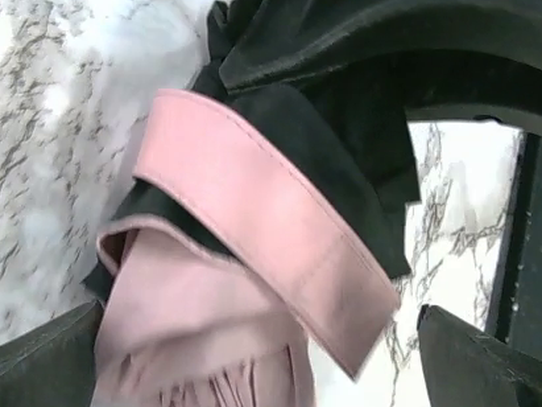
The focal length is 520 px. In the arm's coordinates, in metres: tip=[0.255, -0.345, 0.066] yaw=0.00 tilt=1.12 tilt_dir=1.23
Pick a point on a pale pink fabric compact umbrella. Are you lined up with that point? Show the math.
Pale pink fabric compact umbrella: pixel (202, 345)
Spot straight below the gripper: (260, 318)
Error right in the picture ≈ -0.020 m
Error up in the picture ≈ -0.007 m
Picture right, in the arm's axes = (cos(yaw), sin(yaw)) = (cos(0.00), sin(0.00)) = (1.000, 0.000)
Picture up, in the arm's axes = (-sin(yaw), cos(yaw)) = (0.000, 1.000)
Move = error right × picture right + error up × picture up = -0.020 × (1.000, 0.000) + (-0.007) × (0.000, 1.000) = (-0.020, -0.007) m
New position = tip + move = (0.255, -0.345) + (-0.020, -0.007) = (0.235, -0.352) m
Length of the move = √((-0.020)² + (-0.007)²) = 0.021 m
Lined up (within 0.02 m)? 0.021 ≥ 0.02, so no
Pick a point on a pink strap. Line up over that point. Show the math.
Pink strap: pixel (202, 153)
Spot straight below the gripper: (260, 318)
Error right in the picture ≈ -0.024 m
Error up in the picture ≈ 0.042 m
Picture right, in the arm's axes = (cos(yaw), sin(yaw)) = (cos(0.00), sin(0.00)) = (1.000, 0.000)
Picture up, in the arm's axes = (-sin(yaw), cos(yaw)) = (0.000, 1.000)
Move = error right × picture right + error up × picture up = -0.024 × (1.000, 0.000) + 0.042 × (0.000, 1.000) = (-0.024, 0.042) m
New position = tip + move = (0.255, -0.345) + (-0.024, 0.042) = (0.231, -0.303) m
Length of the move = √((-0.024)² + 0.042²) = 0.048 m
Lined up to begin with (within 0.02 m)? 0.048 ≥ 0.02, so no
